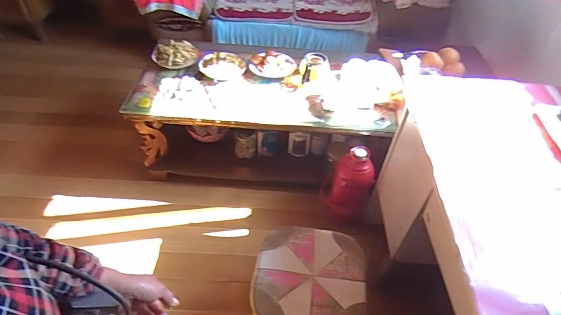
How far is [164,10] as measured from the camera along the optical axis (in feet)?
7.681

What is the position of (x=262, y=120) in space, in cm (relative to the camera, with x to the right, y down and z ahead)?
(-7.2, -15.1, 148.8)

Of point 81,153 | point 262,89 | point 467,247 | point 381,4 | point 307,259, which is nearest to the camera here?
point 467,247

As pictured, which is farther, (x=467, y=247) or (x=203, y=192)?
(x=203, y=192)

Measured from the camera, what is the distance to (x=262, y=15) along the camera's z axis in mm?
2276

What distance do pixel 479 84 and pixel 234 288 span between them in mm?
1111

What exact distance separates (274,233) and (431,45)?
62.07 inches

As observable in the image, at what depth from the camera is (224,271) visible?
1.489 m

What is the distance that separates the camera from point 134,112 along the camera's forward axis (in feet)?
4.943

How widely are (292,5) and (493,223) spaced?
1946 millimetres

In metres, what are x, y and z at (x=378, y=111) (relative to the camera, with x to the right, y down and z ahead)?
(0.412, -0.195, 1.546)

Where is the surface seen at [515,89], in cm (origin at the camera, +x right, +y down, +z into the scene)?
(68.9, -19.9, 108.0)

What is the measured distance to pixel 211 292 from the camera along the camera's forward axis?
4.669 ft

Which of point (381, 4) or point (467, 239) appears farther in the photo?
point (381, 4)

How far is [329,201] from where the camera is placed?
1549 millimetres

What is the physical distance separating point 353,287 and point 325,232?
0.210m

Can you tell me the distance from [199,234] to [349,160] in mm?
722

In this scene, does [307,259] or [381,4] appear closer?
[307,259]

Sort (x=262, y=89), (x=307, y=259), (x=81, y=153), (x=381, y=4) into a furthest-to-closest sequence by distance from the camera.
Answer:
1. (x=381, y=4)
2. (x=81, y=153)
3. (x=262, y=89)
4. (x=307, y=259)

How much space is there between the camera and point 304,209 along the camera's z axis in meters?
1.665

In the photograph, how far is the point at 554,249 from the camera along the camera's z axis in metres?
0.871

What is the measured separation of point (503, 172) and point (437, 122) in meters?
0.277

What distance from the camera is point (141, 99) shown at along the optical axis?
1532 millimetres
